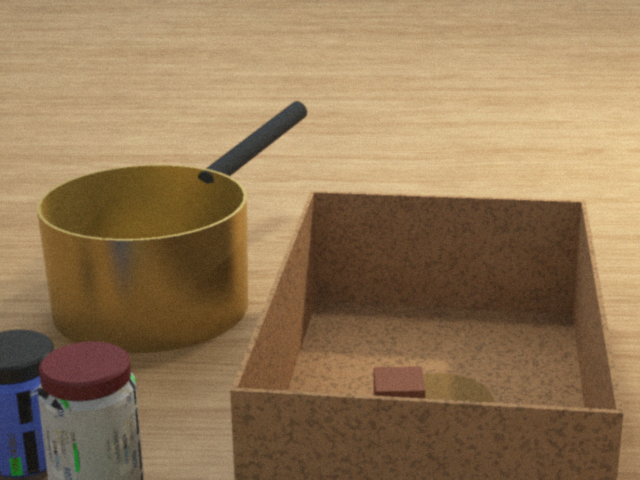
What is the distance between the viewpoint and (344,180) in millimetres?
1529

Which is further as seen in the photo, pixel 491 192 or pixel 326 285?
pixel 491 192

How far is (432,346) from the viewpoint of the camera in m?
1.11

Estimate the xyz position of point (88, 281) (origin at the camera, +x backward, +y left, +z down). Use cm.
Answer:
(-109.4, 21.0, 3.8)

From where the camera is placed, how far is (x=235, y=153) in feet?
4.14

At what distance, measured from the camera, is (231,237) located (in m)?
1.12

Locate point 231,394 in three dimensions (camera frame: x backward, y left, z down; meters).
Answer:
(-0.816, 0.060, 0.105)

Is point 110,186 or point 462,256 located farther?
point 110,186

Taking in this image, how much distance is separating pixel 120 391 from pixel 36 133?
0.95 metres

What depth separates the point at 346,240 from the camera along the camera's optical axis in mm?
1172

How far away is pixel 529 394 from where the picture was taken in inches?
40.65

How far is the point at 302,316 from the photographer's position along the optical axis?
111.4cm

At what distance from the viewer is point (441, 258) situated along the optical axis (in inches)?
45.90

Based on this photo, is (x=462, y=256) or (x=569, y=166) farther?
(x=569, y=166)

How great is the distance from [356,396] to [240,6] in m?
1.78

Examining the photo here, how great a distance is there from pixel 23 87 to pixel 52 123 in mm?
212

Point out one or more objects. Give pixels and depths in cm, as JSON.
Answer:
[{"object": "pot", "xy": [156, 272], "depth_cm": 108.4}]

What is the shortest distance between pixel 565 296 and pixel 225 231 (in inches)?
13.16
